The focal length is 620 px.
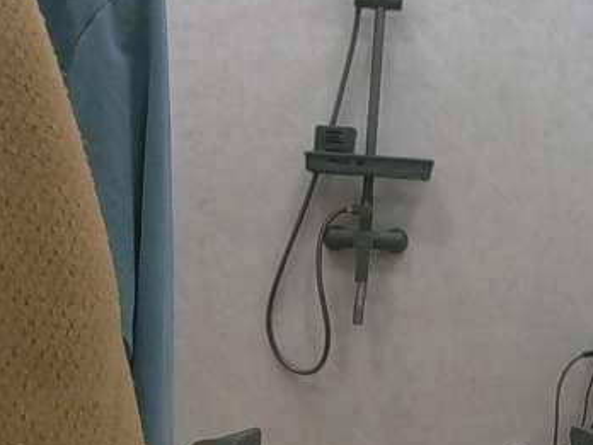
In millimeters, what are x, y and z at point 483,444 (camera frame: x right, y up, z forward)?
(439, -522, 1377)

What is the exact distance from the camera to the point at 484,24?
1.361m

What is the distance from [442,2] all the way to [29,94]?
1250 mm

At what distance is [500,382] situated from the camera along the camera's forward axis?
53.87 inches

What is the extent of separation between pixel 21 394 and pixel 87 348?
0.037 meters

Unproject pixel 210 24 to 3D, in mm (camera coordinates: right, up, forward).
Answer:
(-185, 436, 1441)

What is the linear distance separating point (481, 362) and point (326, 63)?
765mm

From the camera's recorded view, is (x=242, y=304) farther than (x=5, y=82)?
Yes

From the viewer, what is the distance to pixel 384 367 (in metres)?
1.409

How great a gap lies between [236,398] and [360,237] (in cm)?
49.4

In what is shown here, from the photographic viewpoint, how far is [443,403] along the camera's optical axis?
1389 millimetres

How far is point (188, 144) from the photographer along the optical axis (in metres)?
1.455

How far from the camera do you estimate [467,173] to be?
4.501ft

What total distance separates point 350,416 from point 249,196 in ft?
1.853

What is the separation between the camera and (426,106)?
138.2 centimetres

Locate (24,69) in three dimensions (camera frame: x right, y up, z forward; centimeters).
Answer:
(-11.4, 6.4, 28.2)

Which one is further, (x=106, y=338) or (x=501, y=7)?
(x=501, y=7)

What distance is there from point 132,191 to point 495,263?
3.415 ft

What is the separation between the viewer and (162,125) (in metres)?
0.518

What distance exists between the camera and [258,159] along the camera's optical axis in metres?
1.436
